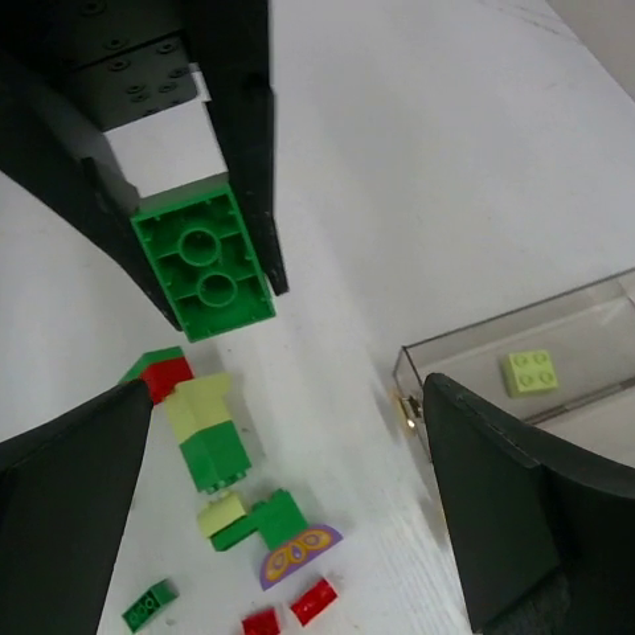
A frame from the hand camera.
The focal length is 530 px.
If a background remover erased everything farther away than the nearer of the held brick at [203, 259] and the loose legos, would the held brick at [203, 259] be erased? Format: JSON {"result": "no"}
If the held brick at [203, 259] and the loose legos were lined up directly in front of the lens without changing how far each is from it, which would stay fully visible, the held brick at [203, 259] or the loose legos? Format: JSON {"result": "the held brick"}
